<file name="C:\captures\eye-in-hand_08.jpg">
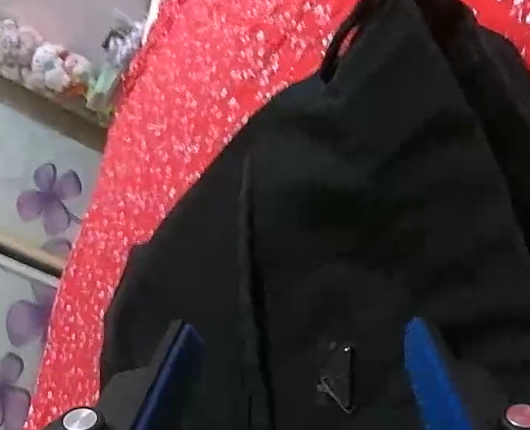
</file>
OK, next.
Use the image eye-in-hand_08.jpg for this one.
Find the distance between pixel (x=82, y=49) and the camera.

6.6ft

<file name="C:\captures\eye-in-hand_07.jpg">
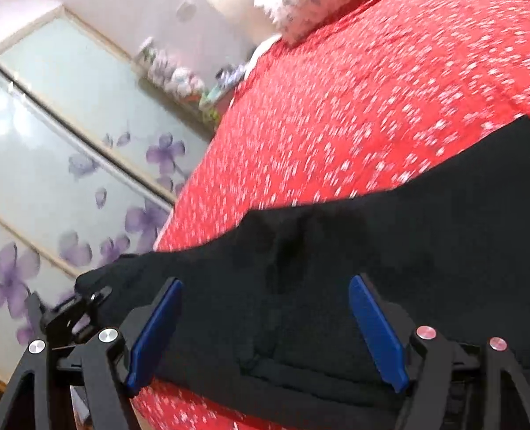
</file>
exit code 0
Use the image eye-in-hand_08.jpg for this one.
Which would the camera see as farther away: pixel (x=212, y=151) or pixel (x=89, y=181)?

pixel (x=89, y=181)

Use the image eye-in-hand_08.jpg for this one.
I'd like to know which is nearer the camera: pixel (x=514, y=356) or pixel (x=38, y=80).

pixel (x=514, y=356)

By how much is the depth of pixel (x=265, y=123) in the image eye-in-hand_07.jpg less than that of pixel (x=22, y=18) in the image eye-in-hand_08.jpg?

4.0ft

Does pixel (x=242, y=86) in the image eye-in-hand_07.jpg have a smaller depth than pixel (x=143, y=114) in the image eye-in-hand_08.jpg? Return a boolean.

false

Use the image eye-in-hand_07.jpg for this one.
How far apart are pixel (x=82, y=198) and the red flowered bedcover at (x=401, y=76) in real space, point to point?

6.0ft

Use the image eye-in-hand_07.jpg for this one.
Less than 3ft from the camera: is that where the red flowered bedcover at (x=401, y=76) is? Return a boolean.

true

